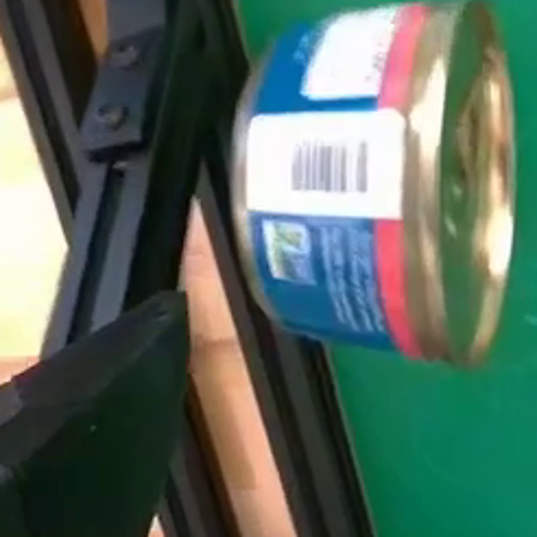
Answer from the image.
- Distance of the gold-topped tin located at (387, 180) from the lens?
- around 13.5 centimetres
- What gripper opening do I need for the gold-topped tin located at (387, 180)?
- around 6.7 centimetres
